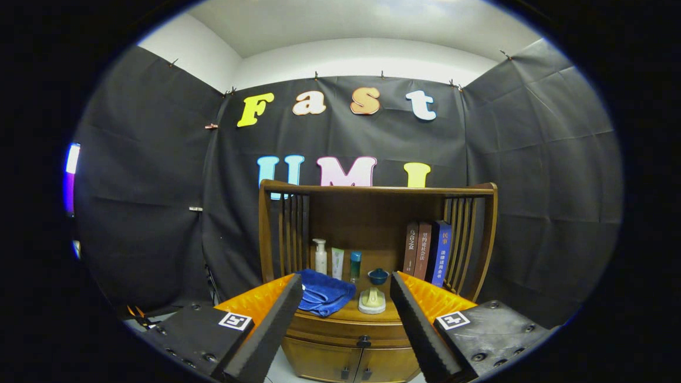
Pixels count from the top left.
- In this picture, how far from the camera is the countertop at (352, 314)?
- The range from the camera to the countertop at (352, 314) is 40.1 cm.
- What distance separates the white pump bottle at (320, 256) from the camera?
- In this image, the depth of the white pump bottle at (320, 256) is roughly 65.0 cm.
- How much more depth does the small dark blue bowl at (378, 276) have than the folded blue towel at (323, 292)?
- With the folded blue towel at (323, 292) set to zero depth, the small dark blue bowl at (378, 276) sits at 14.8 cm.
